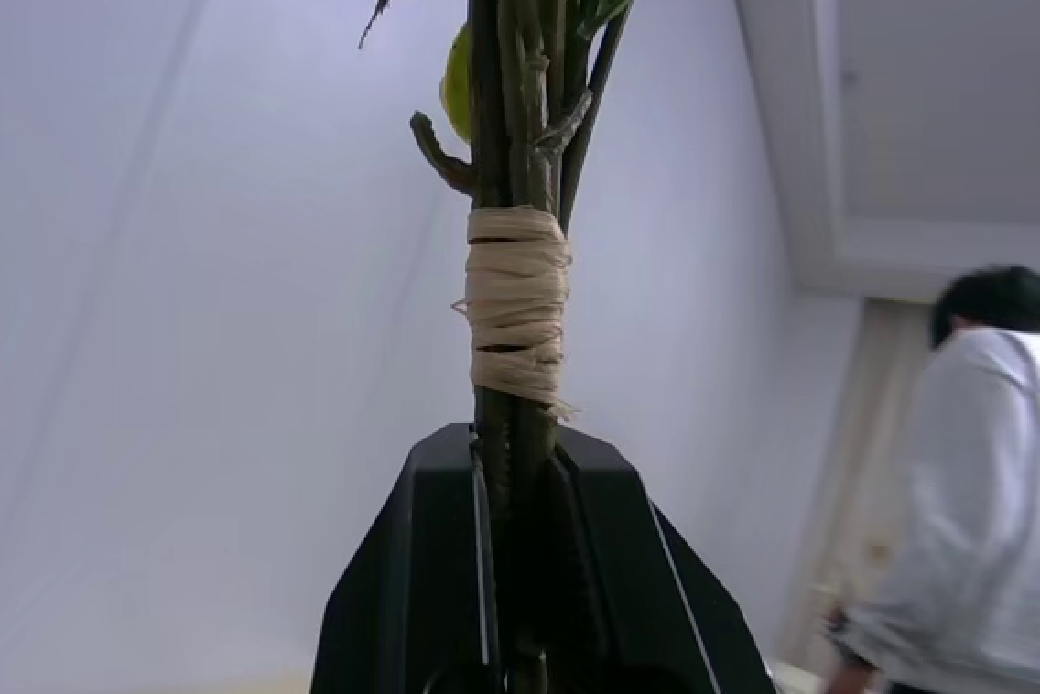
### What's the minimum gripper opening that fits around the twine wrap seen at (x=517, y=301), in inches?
Approximately 0.5 in.

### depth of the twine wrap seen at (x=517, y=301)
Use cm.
About 8.7 cm.

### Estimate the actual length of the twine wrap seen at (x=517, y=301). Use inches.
I'd guess 0.9 in.

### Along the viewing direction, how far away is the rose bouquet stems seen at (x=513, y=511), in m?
It's 0.085 m away.

